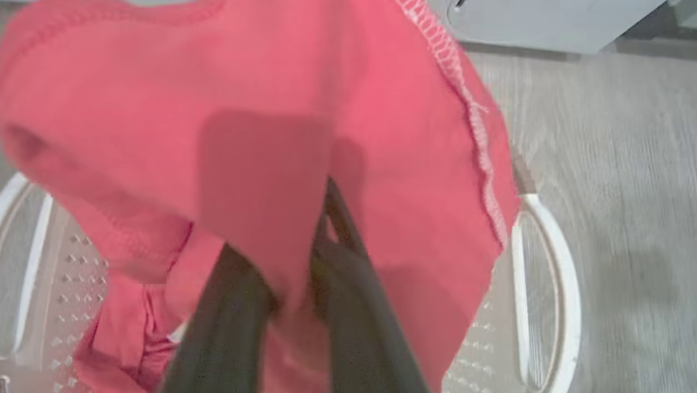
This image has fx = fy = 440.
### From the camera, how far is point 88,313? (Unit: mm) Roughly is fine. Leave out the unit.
276

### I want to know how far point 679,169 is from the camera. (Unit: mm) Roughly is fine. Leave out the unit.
458

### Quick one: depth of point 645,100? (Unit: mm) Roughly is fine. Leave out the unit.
470

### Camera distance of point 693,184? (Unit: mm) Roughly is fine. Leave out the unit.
457

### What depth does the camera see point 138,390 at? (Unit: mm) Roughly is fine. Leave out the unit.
259

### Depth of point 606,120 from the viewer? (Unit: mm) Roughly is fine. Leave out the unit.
458

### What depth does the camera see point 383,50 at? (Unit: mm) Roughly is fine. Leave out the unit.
115

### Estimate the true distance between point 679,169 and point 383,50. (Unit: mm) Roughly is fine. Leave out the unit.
466

